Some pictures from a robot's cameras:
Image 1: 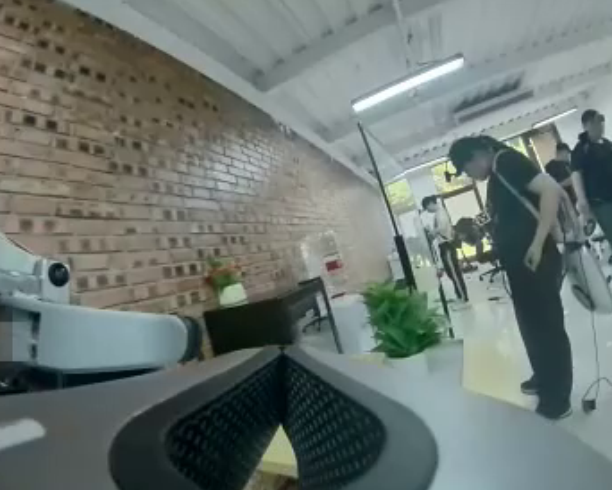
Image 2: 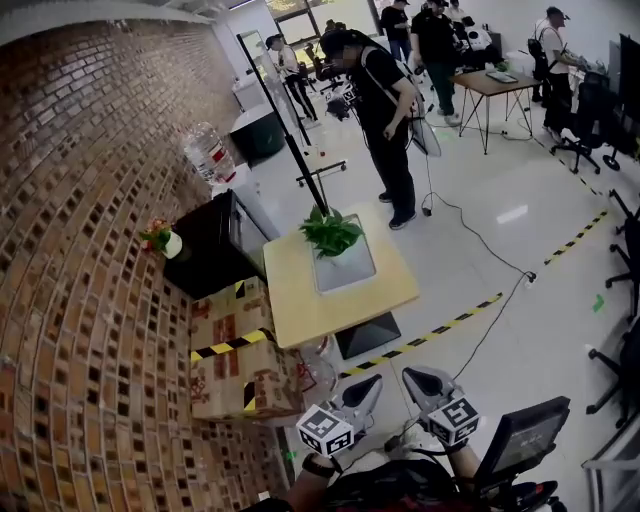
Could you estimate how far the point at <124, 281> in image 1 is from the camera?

83.1cm

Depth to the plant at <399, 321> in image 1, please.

63.2cm

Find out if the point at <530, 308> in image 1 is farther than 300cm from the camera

no

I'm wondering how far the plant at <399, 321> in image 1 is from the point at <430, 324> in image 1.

8.1cm

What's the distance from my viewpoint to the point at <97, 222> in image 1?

78.0cm

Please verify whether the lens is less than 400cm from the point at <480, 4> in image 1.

yes

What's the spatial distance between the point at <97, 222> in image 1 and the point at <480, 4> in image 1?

341.7cm

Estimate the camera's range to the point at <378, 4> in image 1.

171.6cm

